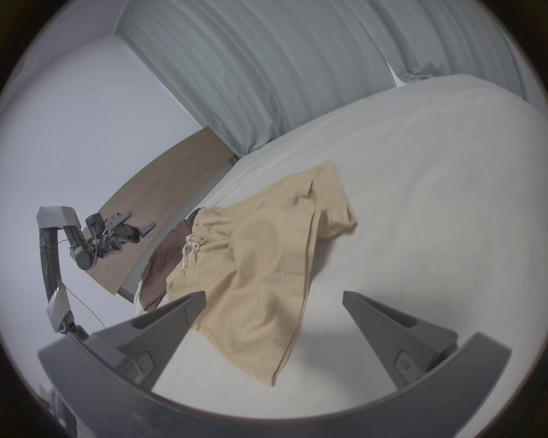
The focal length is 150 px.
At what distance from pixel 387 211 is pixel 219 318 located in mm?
275

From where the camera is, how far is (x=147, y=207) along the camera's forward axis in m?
0.79

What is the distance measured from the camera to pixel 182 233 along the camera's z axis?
21.17 inches

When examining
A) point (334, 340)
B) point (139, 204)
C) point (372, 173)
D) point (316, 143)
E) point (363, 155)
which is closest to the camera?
point (334, 340)

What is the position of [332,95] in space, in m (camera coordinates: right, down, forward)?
(0.393, -0.826, 0.759)

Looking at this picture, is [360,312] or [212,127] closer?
[360,312]

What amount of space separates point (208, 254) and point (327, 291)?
316mm

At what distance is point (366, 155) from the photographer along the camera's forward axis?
249 mm

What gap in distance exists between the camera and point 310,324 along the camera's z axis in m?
0.12

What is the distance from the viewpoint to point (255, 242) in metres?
0.18

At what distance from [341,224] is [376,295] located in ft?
0.27

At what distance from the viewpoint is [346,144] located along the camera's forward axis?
33.2cm

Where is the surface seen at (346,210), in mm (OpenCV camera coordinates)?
(94, -12, 177)

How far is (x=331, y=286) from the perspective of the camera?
0.14 metres

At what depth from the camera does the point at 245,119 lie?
3.579 feet

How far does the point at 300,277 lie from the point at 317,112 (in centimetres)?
114.4

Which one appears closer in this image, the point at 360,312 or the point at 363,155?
the point at 360,312

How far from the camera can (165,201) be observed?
2.907 feet

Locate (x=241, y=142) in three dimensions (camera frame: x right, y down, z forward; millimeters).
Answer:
(-298, -720, 1273)

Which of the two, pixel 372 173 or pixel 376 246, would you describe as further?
pixel 372 173

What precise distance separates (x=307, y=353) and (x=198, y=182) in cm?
124.1

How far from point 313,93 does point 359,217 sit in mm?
1068

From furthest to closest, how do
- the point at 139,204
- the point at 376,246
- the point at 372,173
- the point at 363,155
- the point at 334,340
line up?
1. the point at 139,204
2. the point at 363,155
3. the point at 372,173
4. the point at 376,246
5. the point at 334,340
